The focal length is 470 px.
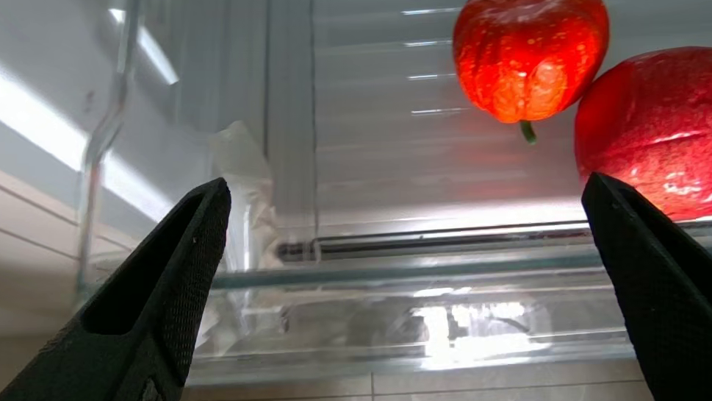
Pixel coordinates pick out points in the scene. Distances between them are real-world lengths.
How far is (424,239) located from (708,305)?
229 mm

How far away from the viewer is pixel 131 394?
0.070 meters

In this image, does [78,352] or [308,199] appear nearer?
[78,352]

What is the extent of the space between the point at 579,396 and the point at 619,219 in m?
1.047

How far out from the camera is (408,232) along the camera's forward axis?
293mm

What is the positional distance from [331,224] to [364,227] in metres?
0.020

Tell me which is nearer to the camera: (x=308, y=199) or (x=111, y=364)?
(x=111, y=364)

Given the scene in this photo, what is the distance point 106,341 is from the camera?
0.073 meters

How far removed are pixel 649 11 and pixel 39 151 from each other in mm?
339

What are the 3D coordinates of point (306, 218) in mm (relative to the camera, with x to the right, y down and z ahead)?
(-29, 11, 282)

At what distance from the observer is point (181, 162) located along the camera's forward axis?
10.10 inches

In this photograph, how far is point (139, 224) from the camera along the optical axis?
0.874 ft

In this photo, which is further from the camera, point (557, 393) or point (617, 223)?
point (557, 393)

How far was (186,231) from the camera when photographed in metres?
0.101

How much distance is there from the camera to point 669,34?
279 millimetres

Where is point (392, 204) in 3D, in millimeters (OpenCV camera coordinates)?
(22, 2, 286)

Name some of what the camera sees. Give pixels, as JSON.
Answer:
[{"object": "red fruit", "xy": [668, 127]}, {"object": "ribbed orange pumpkin", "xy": [530, 47]}, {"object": "fridge drawer", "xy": [411, 286]}]

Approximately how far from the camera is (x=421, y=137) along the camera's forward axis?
0.931ft
